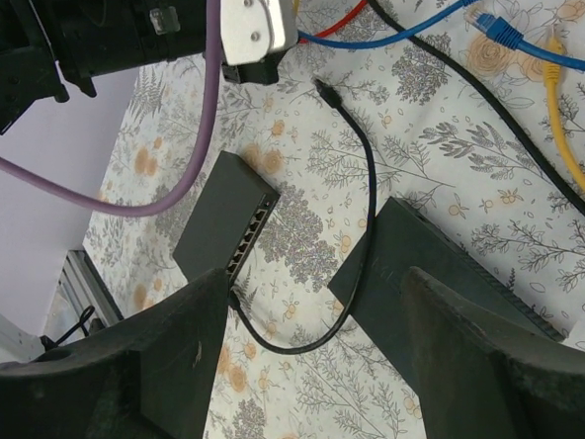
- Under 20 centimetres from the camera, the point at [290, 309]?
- no
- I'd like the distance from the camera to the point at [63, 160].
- 81.3 centimetres
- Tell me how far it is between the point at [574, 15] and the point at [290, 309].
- 34.7 centimetres
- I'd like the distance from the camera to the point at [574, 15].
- 28.6 centimetres
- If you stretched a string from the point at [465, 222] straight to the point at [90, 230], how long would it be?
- 72.4 centimetres
